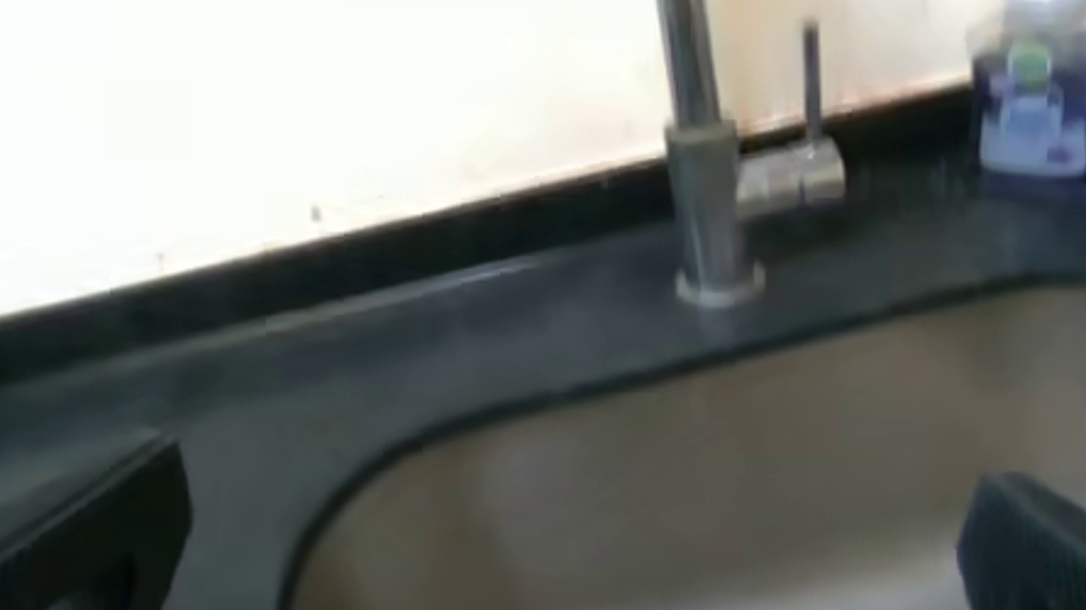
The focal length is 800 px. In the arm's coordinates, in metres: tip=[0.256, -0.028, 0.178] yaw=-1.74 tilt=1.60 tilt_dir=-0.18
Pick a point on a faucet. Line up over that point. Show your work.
Faucet: pixel (679, 59)
Going straight down, the gripper lands: below the image
Offset right in the image ≈ 0.037 m
Offset up in the image ≈ 0.296 m
Image right, in the arm's axes = (cos(yaw), sin(yaw)) = (cos(-1.74), sin(-1.74)) = (-0.168, -0.986)
Image up, in the arm's axes = (-sin(yaw), cos(yaw)) = (0.986, -0.168)
Move = offset right × image right + offset up × image up = 0.037 × (-0.168, -0.986) + 0.296 × (0.986, -0.168) = (0.286, -0.086) m
Target = tip + move = (0.256, -0.028) + (0.286, -0.086) = (0.542, -0.114) m
Distance to move = √(0.286² + (-0.086)²) = 0.299 m
Already lined up (within 0.02 m)? 0.299 ≥ 0.02, so no
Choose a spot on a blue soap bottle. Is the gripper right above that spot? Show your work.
Blue soap bottle: pixel (1048, 76)
Going straight down, the gripper lands: below the image
Offset right in the image ≈ 0.221 m
Offset up in the image ≈ 0.332 m
Image right, in the arm's axes = (cos(yaw), sin(yaw)) = (cos(-1.74), sin(-1.74)) = (-0.168, -0.986)
Image up, in the arm's axes = (-sin(yaw), cos(yaw)) = (0.986, -0.168)
Move = offset right × image right + offset up × image up = 0.221 × (-0.168, -0.986) + 0.332 × (0.986, -0.168) = (0.290, -0.274) m
Target = tip + move = (0.256, -0.028) + (0.290, -0.274) = (0.546, -0.302) m
Distance to move = √(0.290² + (-0.274)²) = 0.399 m
Lined up (within 0.02 m)? 0.399 ≥ 0.02, so no
